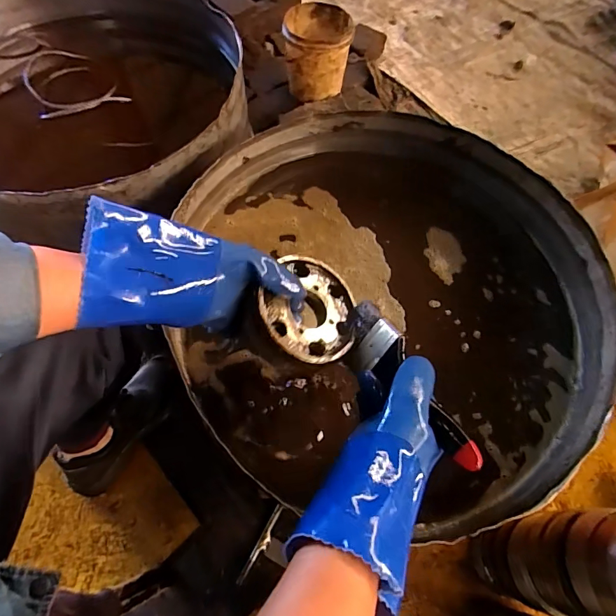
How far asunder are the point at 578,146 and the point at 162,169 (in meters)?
0.96

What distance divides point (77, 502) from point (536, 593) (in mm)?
682

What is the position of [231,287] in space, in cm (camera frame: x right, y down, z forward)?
(-7.5, -2.0, 40.5)

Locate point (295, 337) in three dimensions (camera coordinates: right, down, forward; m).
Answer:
(-0.012, 0.029, 0.410)

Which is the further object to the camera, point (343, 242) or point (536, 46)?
point (536, 46)

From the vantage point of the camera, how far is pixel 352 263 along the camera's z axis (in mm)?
579

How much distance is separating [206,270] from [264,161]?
29.5 centimetres

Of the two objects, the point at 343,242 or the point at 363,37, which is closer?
the point at 343,242

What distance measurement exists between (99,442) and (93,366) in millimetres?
270

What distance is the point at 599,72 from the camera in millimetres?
1066

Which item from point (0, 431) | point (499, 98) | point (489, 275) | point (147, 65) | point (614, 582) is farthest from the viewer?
point (499, 98)

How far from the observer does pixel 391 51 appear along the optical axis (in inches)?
42.63

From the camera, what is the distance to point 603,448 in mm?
700

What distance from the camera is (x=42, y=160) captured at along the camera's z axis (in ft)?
2.85

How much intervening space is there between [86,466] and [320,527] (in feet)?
1.62

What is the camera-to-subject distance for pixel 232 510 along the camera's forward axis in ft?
2.23

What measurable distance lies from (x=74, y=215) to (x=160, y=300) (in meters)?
0.29

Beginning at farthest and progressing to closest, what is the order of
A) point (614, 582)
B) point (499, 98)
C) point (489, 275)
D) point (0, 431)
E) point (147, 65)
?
1. point (499, 98)
2. point (147, 65)
3. point (489, 275)
4. point (614, 582)
5. point (0, 431)

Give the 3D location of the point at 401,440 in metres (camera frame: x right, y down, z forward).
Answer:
(0.076, 0.107, 0.334)

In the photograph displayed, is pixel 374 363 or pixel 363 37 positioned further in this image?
pixel 363 37

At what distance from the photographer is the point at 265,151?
60.4 centimetres

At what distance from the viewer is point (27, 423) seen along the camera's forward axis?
1.179 ft

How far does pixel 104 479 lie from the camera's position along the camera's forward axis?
65.3cm
